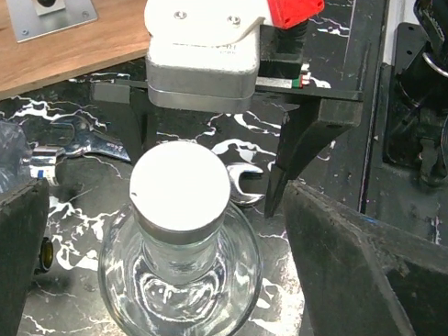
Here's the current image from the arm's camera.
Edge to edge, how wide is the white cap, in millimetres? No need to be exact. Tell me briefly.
That'd be about 32 mm.

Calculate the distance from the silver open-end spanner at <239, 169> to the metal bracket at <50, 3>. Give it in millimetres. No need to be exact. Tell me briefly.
Roughly 287 mm.

